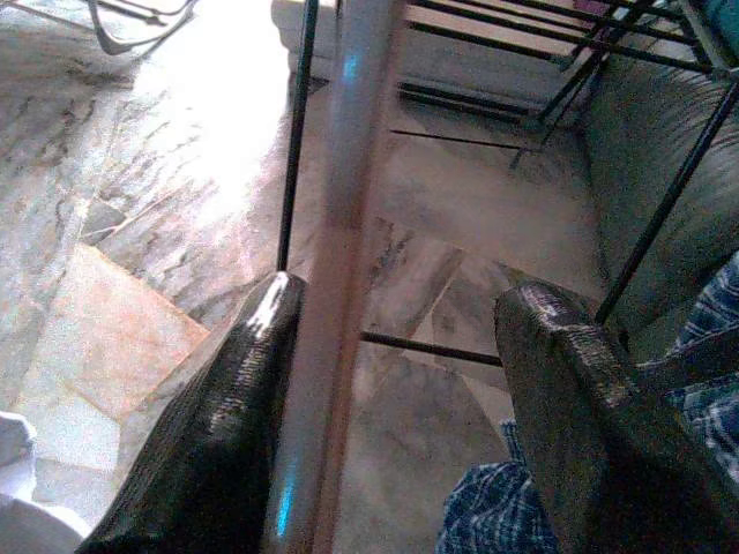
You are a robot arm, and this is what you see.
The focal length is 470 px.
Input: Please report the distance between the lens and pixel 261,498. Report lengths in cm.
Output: 5.9 centimeters
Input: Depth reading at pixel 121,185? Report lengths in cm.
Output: 91.5 centimeters
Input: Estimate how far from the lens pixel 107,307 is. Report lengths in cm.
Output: 76.4 centimeters
